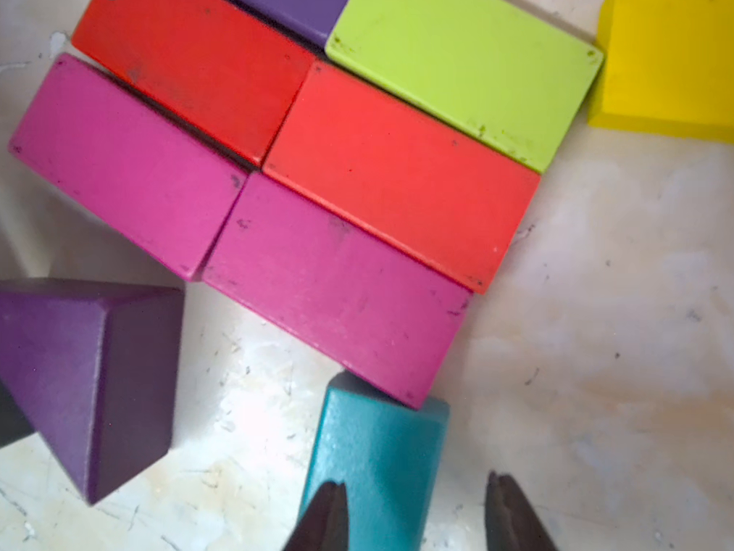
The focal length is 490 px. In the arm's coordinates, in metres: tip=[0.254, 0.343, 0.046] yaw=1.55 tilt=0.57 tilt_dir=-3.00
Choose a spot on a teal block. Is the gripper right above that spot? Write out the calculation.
Teal block: at (382, 449)
Going straight down, the gripper lands at: (424, 471)
Error right in the image ≈ -0.010 m
Error up in the image ≈ 0.005 m
Image right, in the arm's axes = (cos(yaw), sin(yaw)) = (cos(1.55), sin(1.55)) = (0.021, 1.000)
Image up, in the arm's axes = (-sin(yaw), cos(yaw)) = (-1.000, 0.021)
Move = error right × image right + error up × image up = -0.010 × (0.021, 1.000) + 0.005 × (-1.000, 0.021) = (-0.005, -0.010) m
Target = tip + move = (0.254, 0.343) + (-0.005, -0.010) = (0.249, 0.333) m
Distance to move = √((-0.005)² + (-0.010)²) = 0.011 m
Lined up (within 0.02 m)? 0.011 < 0.02, so yes
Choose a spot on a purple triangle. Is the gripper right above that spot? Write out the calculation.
Purple triangle: at (89, 375)
Going straight down, the gripper lands at: (424, 471)
Error right in the image ≈ -0.071 m
Error up in the image ≈ 0.022 m
Image right, in the arm's axes = (cos(yaw), sin(yaw)) = (cos(1.55), sin(1.55)) = (0.021, 1.000)
Image up, in the arm's axes = (-sin(yaw), cos(yaw)) = (-1.000, 0.021)
Move = error right × image right + error up × image up = -0.071 × (0.021, 1.000) + 0.022 × (-1.000, 0.021) = (-0.023, -0.071) m
Target = tip + move = (0.254, 0.343) + (-0.023, -0.071) = (0.231, 0.272) m
Distance to move = √((-0.023)² + (-0.071)²) = 0.075 m
Lined up (within 0.02 m)? 0.075 ≥ 0.02, so no
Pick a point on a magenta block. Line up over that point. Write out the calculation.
Magenta block: at (127, 162)
Going straight down, the gripper lands at: (424, 471)
Error right in the image ≈ -0.075 m
Error up in the image ≈ 0.067 m
Image right, in the arm's axes = (cos(yaw), sin(yaw)) = (cos(1.55), sin(1.55)) = (0.021, 1.000)
Image up, in the arm's axes = (-sin(yaw), cos(yaw)) = (-1.000, 0.021)
Move = error right × image right + error up × image up = -0.075 × (0.021, 1.000) + 0.067 × (-1.000, 0.021) = (-0.069, -0.074) m
Target = tip + move = (0.254, 0.343) + (-0.069, -0.074) = (0.185, 0.269) m
Distance to move = √((-0.069)² + (-0.074)²) = 0.101 m
Already lined up (within 0.02 m)? 0.101 ≥ 0.02, so no
